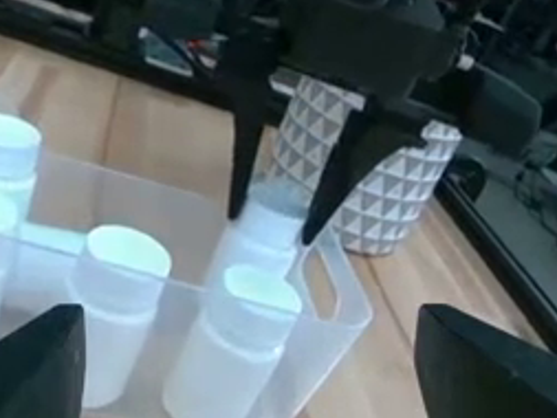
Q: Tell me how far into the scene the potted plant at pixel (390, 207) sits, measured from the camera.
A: Around 55.2 cm.
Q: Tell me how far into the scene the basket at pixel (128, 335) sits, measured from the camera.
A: Around 27.3 cm.
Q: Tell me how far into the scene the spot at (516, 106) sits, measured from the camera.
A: Around 33.4 cm.
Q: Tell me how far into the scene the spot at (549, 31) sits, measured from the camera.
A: Around 407.3 cm.
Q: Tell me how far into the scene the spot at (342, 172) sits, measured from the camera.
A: Around 35.2 cm.
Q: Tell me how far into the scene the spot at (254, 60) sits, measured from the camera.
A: Around 32.4 cm.
